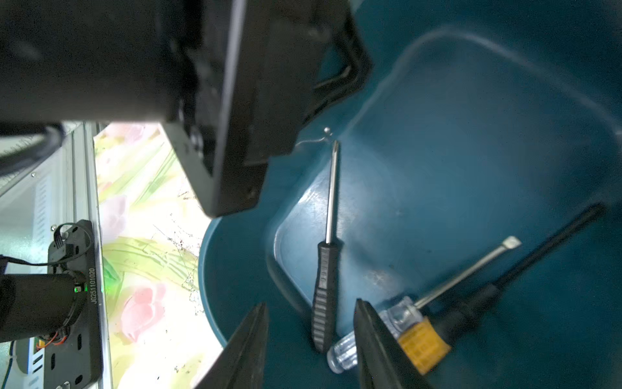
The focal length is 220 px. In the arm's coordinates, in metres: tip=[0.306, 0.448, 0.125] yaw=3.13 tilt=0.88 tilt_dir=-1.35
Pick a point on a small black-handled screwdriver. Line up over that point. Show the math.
Small black-handled screwdriver: at (326, 279)
Spot straight below the gripper: (334, 304)
Offset right in the image ≈ -0.004 m
Offset up in the image ≈ 0.016 m
Image right, in the arm's axes = (cos(yaw), sin(yaw)) = (cos(3.13), sin(3.13)) = (-1.000, 0.012)
Image up, in the arm's axes = (-sin(yaw), cos(yaw)) = (-0.012, -1.000)
Move = offset right · image right + offset up · image up = -0.004 · (-1.000, 0.012) + 0.016 · (-0.012, -1.000) = (0.004, -0.016) m
Target = tip + move = (0.306, 0.448) + (0.004, -0.016) = (0.310, 0.432) m
Length of the move = √(0.004² + (-0.016)²) = 0.016 m
Lined up to begin with (within 0.02 m)? 0.016 < 0.02, so yes
